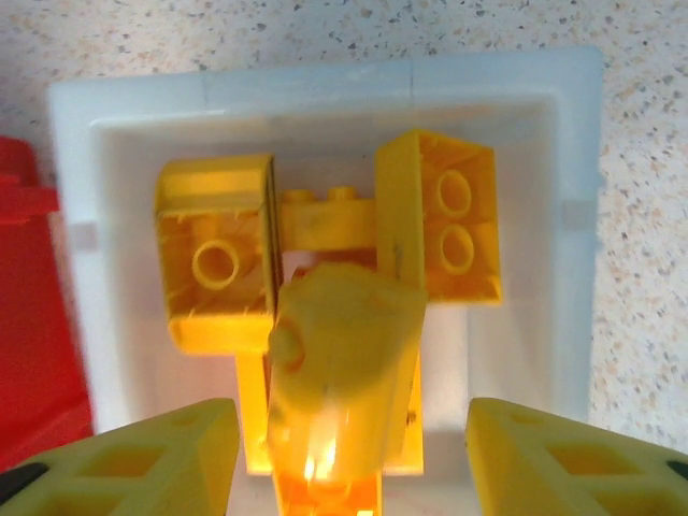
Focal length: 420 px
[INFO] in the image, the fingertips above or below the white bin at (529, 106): below
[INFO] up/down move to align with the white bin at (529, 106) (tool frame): up by 6.2 cm
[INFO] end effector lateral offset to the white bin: right by 3.9 cm
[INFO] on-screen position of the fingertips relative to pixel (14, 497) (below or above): above
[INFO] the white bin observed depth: 9.1 cm
